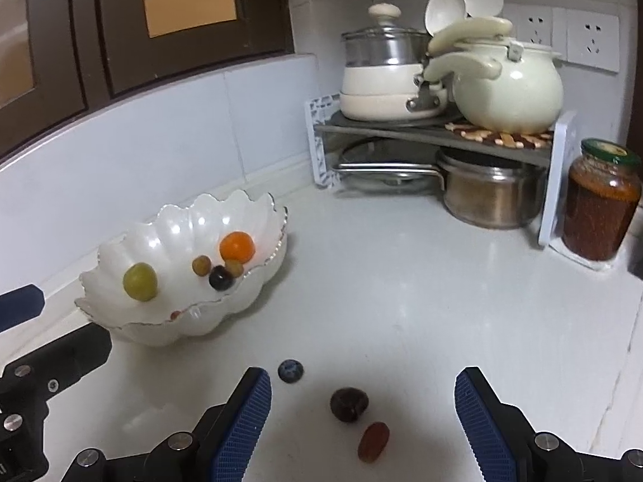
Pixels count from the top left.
Prompt: So how far away from us is the dark purple fruit at pixel [350, 402] in this picture?
[A] 243 mm [B] 519 mm
Response: [A] 243 mm

Prompt: With the gripper opened to 12 mm, will the dark purple fruit at pixel [350, 402] fit between the fingers?
[A] Yes [B] No
Response: [B] No

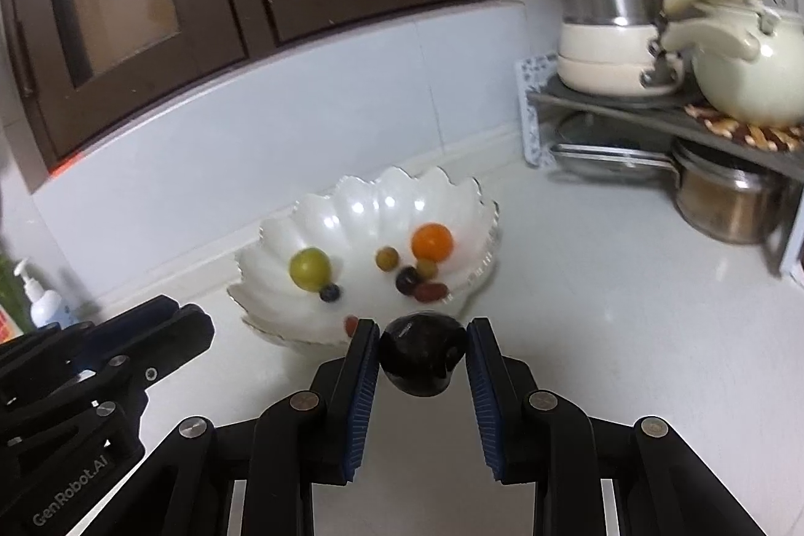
Prompt: So how far away from us is the dark wrinkled fruit at pixel [421, 346] in this picture?
[A] 58 mm [B] 109 mm
Response: [B] 109 mm

Prompt: With the gripper opened to 80 mm, will the green round fruit at pixel [309, 269] fit between the fingers?
[A] No [B] Yes
Response: [B] Yes

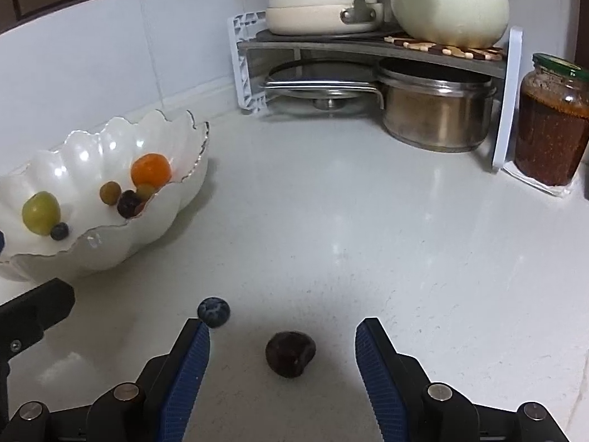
Prompt: So how far away from us is the dark wrinkled fruit at pixel [291, 351] in this picture?
[A] 184 mm [B] 89 mm [C] 128 mm
Response: [A] 184 mm

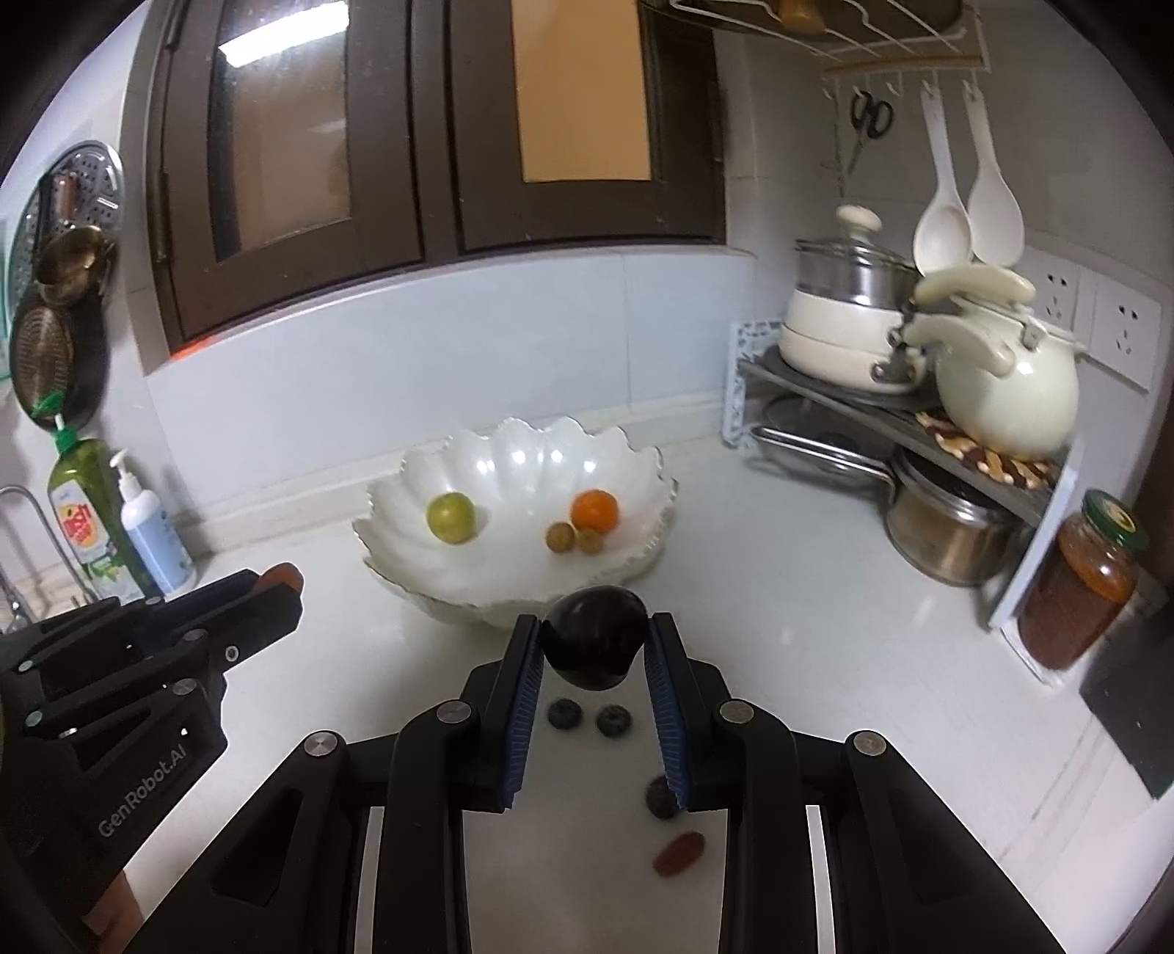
Prompt: So how far away from us is the steel pot at pixel [947, 528] in this picture?
[A] 765 mm [B] 314 mm [C] 490 mm [D] 201 mm
Response: [B] 314 mm

